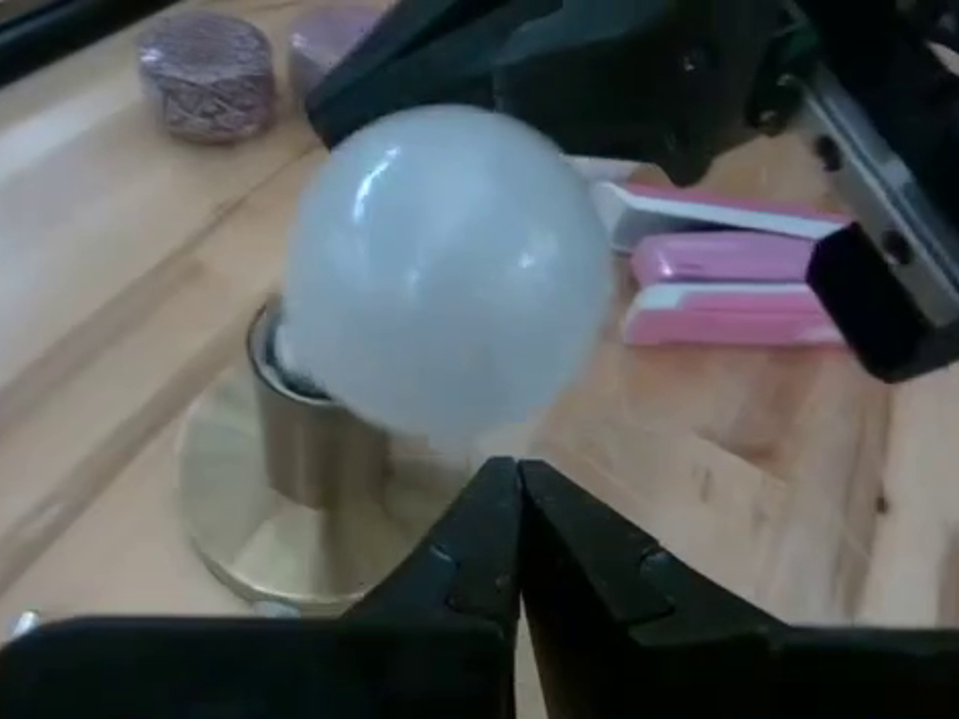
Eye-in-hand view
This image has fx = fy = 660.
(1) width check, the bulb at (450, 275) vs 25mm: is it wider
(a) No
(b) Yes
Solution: b
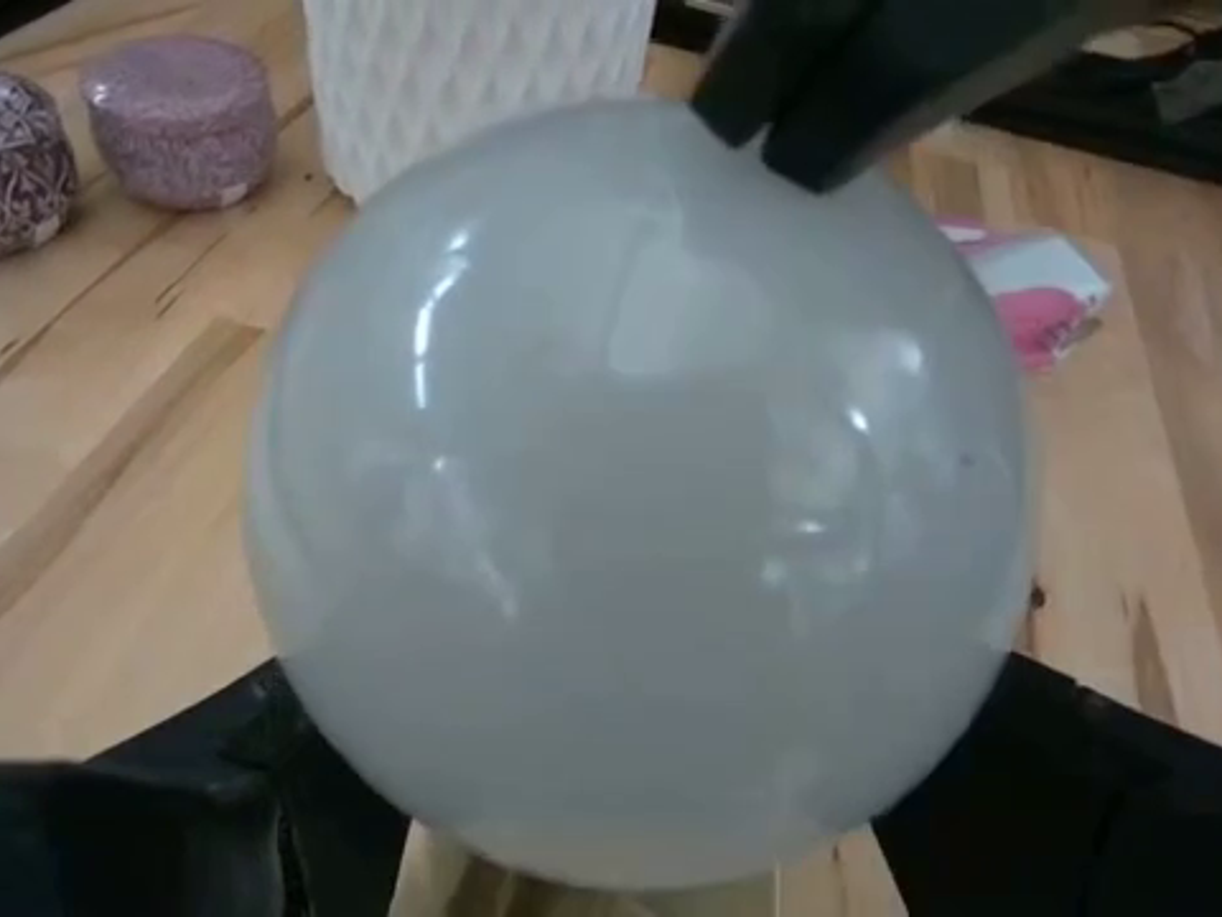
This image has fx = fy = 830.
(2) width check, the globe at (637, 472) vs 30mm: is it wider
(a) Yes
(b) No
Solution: a
